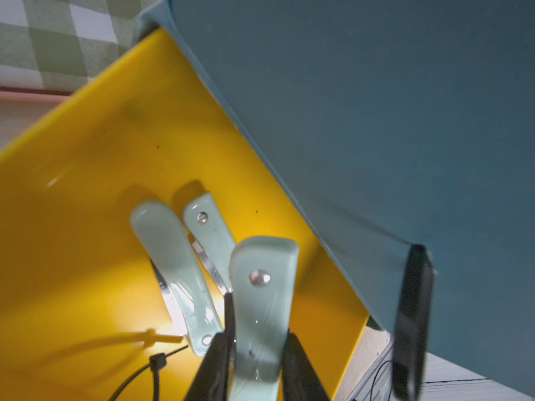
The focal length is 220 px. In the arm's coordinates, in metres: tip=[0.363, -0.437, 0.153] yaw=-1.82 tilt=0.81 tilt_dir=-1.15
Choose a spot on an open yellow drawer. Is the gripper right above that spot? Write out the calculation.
Open yellow drawer: pixel (59, 243)
Spot straight below the gripper: (248, 338)
Error right in the image ~ -0.062 m
Error up in the image ~ 0.036 m
Image right, in the arm's axes = (cos(yaw), sin(yaw)) = (cos(-1.82), sin(-1.82)) = (-0.247, -0.969)
Image up, in the arm's axes = (-sin(yaw), cos(yaw)) = (0.969, -0.247)
Move = error right * image right + error up * image up = -0.062 * (-0.247, -0.969) + 0.036 * (0.969, -0.247) = (0.050, 0.051) m
New position = tip + move = (0.363, -0.437) + (0.050, 0.051) = (0.413, -0.386) m
Distance to move = sqrt(0.050**2 + 0.051**2) = 0.071 m
Lined up (within 0.02 m)? 0.071 >= 0.02, so no
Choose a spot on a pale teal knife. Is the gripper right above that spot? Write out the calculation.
Pale teal knife: pixel (261, 277)
Spot straight below the gripper: (248, 338)
Error right in the image ~ -0.011 m, ignoring height (the point only appears right of the landing spot because of the viewpoint)
Error up in the image ~ 0.030 m
Image right, in the arm's axes = (cos(yaw), sin(yaw)) = (cos(-1.82), sin(-1.82)) = (-0.247, -0.969)
Image up, in the arm's axes = (-sin(yaw), cos(yaw)) = (0.969, -0.247)
Move = error right * image right + error up * image up = -0.011 * (-0.247, -0.969) + 0.030 * (0.969, -0.247) = (0.032, 0.003) m
New position = tip + move = (0.363, -0.437) + (0.032, 0.003) = (0.395, -0.434) m
Distance to move = sqrt(0.032**2 + 0.003**2) = 0.032 m
Lined up (within 0.02 m)? 0.032 >= 0.02, so no
